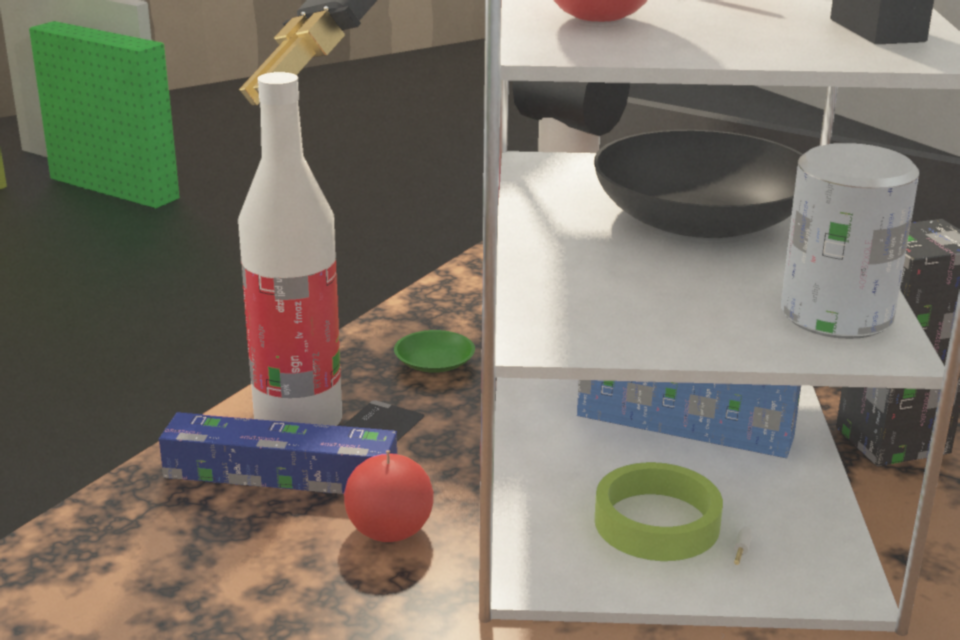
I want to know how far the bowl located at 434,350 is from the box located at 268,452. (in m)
0.260
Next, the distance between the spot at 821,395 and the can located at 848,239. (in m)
0.393
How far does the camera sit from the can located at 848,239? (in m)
0.817
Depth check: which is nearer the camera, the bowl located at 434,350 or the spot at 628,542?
spot at 628,542
